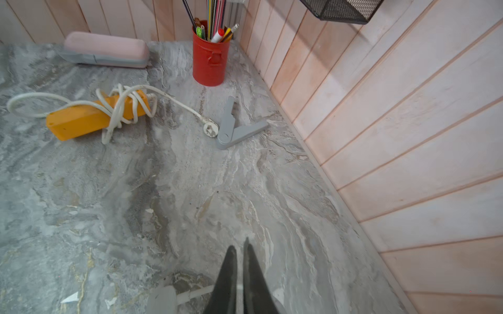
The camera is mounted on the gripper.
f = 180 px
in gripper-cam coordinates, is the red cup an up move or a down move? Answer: Up
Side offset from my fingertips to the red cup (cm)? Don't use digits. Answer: Left: eight centimetres
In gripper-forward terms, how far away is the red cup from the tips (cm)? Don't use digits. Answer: Forty-two centimetres
